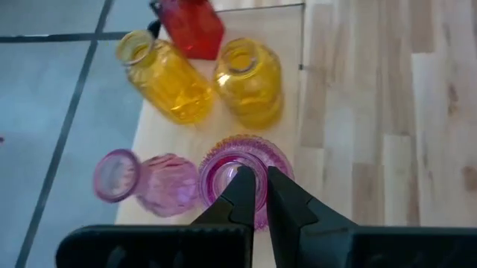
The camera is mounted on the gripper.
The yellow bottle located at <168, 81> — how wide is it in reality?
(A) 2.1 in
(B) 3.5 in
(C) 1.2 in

A

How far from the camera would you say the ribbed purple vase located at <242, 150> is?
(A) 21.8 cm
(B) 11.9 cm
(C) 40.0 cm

B

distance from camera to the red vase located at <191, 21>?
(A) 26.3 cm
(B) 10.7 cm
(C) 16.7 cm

A

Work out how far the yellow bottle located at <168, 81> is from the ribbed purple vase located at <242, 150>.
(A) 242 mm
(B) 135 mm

B

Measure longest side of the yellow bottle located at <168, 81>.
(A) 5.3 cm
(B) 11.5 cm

B

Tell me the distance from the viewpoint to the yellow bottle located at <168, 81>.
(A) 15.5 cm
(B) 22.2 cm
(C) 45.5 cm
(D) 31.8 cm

B

